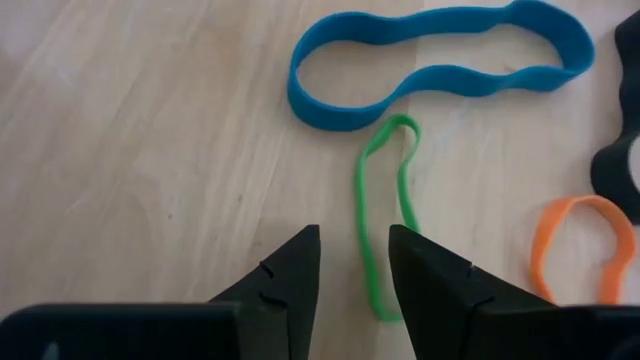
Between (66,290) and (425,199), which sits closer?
(66,290)

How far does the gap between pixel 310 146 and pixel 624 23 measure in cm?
17.5

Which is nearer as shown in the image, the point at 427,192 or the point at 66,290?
the point at 66,290

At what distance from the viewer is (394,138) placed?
0.134 m

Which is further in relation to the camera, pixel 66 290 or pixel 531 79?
pixel 531 79

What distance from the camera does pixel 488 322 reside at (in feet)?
0.175

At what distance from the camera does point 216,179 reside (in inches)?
4.51

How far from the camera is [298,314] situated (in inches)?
2.69

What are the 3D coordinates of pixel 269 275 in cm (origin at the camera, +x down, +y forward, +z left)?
(2.0, 6.9, 1.1)

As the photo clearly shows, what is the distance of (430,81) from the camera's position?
141mm

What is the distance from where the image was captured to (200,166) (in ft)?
0.377

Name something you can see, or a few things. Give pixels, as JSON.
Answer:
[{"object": "thin green rubber band", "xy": [383, 209]}, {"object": "wider blue rubber band", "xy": [438, 65]}]

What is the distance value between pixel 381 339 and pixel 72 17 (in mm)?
164

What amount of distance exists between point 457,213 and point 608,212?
67 mm

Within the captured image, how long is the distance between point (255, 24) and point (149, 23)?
0.042m

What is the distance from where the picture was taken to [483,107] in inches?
5.77

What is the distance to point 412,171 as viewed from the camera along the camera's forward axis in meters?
0.130

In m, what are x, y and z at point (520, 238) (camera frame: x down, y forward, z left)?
(0.023, 0.129, -0.079)
